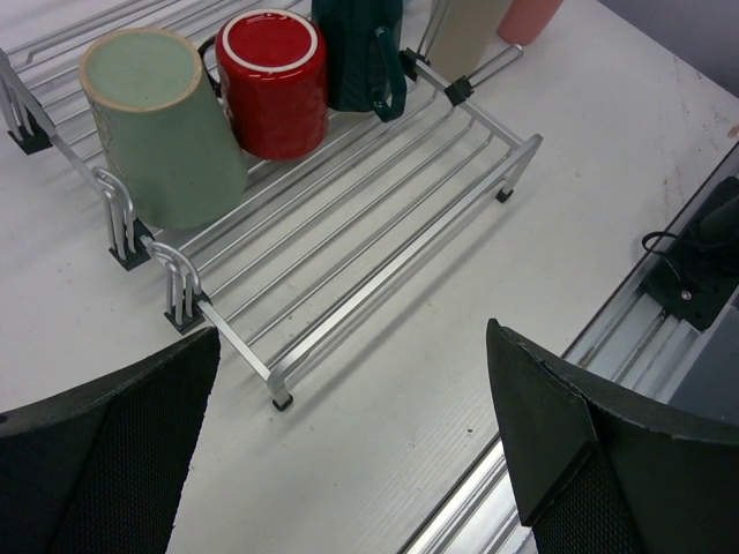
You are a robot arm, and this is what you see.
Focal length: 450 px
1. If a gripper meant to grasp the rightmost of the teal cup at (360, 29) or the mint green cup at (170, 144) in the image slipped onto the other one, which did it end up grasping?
The mint green cup.
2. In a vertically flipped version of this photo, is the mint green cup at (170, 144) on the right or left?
Left.
